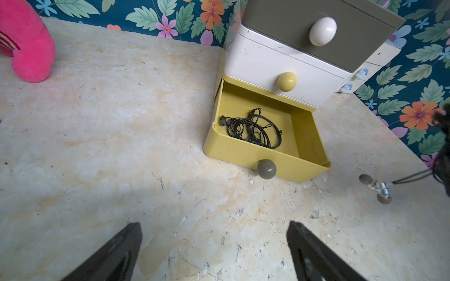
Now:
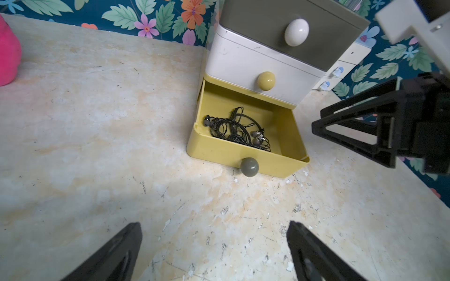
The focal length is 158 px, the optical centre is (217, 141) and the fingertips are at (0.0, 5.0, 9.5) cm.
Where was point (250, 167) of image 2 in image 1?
[267, 169]
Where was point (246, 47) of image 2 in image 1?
[268, 47]
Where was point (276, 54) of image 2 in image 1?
[299, 54]
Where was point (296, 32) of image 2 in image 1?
[322, 31]
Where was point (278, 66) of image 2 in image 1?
[300, 66]
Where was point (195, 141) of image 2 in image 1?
[212, 140]
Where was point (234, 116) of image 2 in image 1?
[252, 117]
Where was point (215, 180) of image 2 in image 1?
[231, 180]
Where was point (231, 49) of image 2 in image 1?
[252, 49]
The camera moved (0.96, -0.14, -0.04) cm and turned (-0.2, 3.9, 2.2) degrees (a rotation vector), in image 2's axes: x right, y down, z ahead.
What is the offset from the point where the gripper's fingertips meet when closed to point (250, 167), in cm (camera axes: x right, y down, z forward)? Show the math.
Same point in image 1: (267, 169)
Lens distortion: small
Corrected for the turn = (267, 169) rotated by (0.2, -3.9, -2.2) degrees = (256, 166)
Parallax in x = 256 - 250 = 6 px, too small to triangulate
Depth ≈ 23.7 cm
Right of the camera ≈ 4.9 cm
Down from the camera ≈ 3.7 cm
Offset = (right, down, depth) - fingertips = (4.9, 3.7, 23.7) - (0.0, 5.0, 9.5) = (4.9, -1.3, 14.2) cm
Would closing now pinch that exact spot? no
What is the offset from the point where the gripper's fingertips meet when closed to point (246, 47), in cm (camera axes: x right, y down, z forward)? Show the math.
Same point in image 1: (268, 47)
Lens distortion: small
Corrected for the turn = (268, 47) rotated by (0.2, -3.9, -2.2) degrees = (253, 46)
Parallax in x = 253 - 246 = 7 px, too small to triangulate
Depth ≈ 23.2 cm
Right of the camera ≈ 4.3 cm
Down from the camera ≈ -13.1 cm
Offset = (right, down, depth) - fingertips = (4.3, -13.1, 23.2) - (0.0, 5.0, 9.5) = (4.3, -18.1, 13.7) cm
Would closing now pinch that exact spot? no
